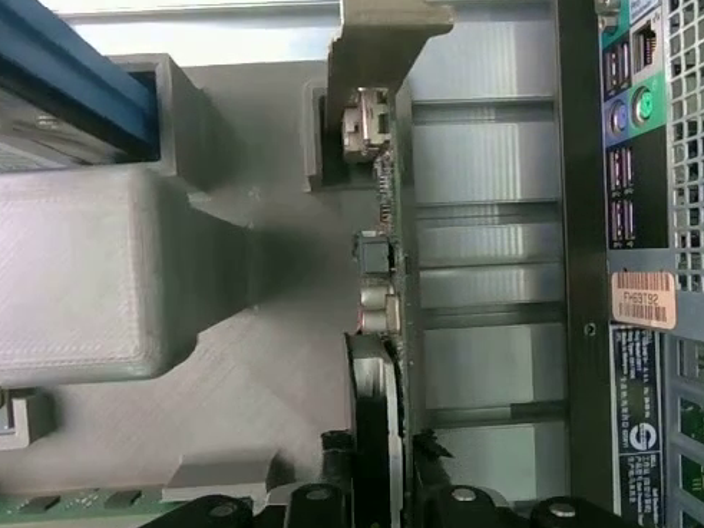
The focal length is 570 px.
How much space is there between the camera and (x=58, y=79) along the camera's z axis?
0.12m

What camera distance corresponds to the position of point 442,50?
0.724 ft

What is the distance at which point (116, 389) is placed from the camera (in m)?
0.21

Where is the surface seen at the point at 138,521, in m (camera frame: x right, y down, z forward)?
(-0.079, 0.096, 0.206)

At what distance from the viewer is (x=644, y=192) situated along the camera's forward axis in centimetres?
18.1

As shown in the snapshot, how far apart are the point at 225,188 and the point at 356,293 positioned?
0.207 ft

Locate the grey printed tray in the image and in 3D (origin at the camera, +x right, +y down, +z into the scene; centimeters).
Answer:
(258,359), at (-3.5, 3.6, 21.5)

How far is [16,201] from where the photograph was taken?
0.07 m

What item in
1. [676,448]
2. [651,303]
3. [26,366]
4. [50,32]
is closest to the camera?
[26,366]

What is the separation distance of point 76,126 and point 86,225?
74 mm

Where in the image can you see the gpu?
(374, 386)

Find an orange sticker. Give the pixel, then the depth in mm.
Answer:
[644, 300], 183 mm

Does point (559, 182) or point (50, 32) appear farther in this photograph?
point (559, 182)

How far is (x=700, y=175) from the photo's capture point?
6.00 inches

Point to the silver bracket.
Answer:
(386, 0)

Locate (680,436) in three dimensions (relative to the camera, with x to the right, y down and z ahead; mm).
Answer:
(117, 62, 197)

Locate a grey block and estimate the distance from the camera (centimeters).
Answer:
(72, 273), 7.3 centimeters

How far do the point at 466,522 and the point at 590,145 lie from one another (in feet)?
0.52

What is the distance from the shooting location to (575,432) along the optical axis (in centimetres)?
20.9

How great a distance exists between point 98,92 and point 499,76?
149mm

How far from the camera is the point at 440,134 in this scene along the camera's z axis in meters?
0.22

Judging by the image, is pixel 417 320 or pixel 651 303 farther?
pixel 417 320
